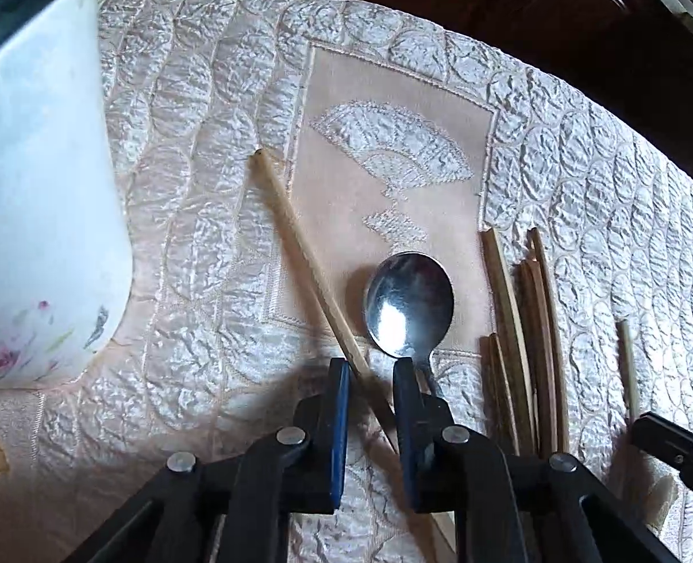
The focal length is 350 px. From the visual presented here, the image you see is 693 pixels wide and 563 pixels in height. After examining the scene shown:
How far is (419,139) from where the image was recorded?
16.2 cm

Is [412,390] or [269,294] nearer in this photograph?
[412,390]

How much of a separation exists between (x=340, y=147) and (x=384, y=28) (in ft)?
0.230

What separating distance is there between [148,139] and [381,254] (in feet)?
0.399

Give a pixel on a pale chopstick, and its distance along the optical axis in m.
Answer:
(304, 252), 0.137 m

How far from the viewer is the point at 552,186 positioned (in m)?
0.175

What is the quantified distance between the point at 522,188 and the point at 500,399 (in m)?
0.112

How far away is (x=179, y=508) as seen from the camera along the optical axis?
53mm

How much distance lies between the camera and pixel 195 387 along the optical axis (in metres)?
0.110

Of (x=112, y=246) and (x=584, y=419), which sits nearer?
(x=112, y=246)

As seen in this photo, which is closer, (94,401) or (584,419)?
(94,401)

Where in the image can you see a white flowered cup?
[22, 200]

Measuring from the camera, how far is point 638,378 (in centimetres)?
16.0

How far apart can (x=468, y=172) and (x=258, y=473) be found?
0.162 meters

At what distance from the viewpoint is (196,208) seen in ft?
0.443

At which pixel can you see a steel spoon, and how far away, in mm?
[410, 307], 132 mm

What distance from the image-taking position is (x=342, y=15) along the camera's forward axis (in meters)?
0.141

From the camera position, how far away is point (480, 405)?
0.434 feet

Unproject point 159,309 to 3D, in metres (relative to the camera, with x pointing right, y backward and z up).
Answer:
(-0.070, -0.118, -0.011)

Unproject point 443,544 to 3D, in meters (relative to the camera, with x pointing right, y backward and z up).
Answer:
(0.036, -0.105, -0.102)
